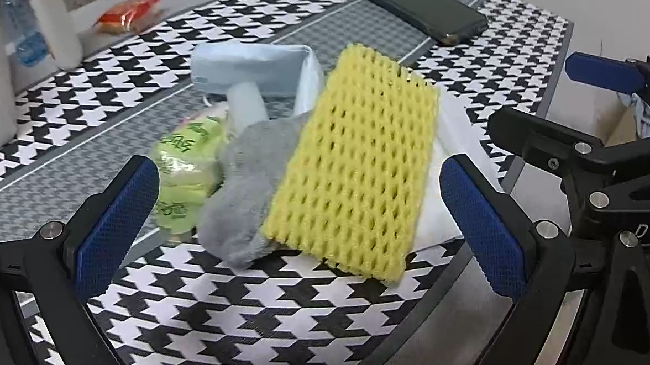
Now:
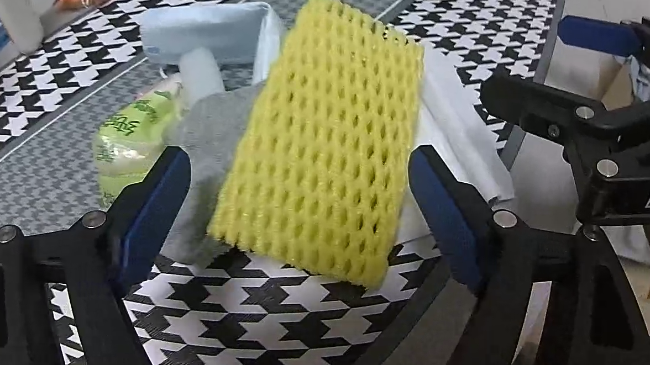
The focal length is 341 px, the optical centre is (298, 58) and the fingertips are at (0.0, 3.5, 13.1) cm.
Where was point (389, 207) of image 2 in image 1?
[408, 217]
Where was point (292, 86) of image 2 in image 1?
[333, 118]
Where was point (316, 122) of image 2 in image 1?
[352, 147]
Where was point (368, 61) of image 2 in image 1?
[394, 99]
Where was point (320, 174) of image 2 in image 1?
[355, 187]
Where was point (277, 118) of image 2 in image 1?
[321, 143]
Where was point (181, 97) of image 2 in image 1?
[228, 122]
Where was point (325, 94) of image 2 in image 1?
[360, 125]
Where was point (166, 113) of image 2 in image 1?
[216, 135]
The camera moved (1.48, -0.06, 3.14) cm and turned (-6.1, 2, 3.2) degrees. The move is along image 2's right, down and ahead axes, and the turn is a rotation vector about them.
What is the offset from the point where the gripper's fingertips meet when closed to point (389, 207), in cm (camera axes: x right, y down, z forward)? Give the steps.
In image 1: (408, 217)
Lens distortion: too large to triangulate
Depth by eye ≈ 11.7 cm
Right of the camera ≈ 3.4 cm
Down from the camera ≈ 5.6 cm
From the fingertips = (right, down, depth) − fingertips = (3.4, 5.6, 11.7) − (0.0, 3.5, 13.1) = (3.4, 2.1, -1.4) cm
Between the fingers? maybe
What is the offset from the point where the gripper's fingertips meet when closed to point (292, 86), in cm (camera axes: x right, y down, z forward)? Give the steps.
In image 1: (333, 118)
Lens distortion: small
With the camera's turn undone = (333, 118) rotated by (6.1, -2, -3.2) degrees = (323, 79)
Parallax in x = 323 − 292 = 31 px
Pixels from centre = 323 − 298 = 25 px
Depth = (focal length × move right − pixels from centre × move ahead) ÷ parallax = (341 × 1.48 − 25 × 3.14) ÷ 31 = (504.68 − 78.5) ÷ 31 = 426.18 ÷ 31 = 13.7 cm
Right of the camera = (x − centre x) × depth ÷ focal length = (292 − 298) × 13.7 ÷ 341 = -0.2 cm
Down from the camera = (y − centre y) × depth ÷ focal length = (86 − 58) × 13.7 ÷ 341 = 1.1 cm
From the fingertips = (right, down, depth) − fingertips = (-0.2, 1.1, 13.7) − (0.0, 3.5, 13.1) = (-0.2, -2.4, 0.6) cm
Between the fingers? no
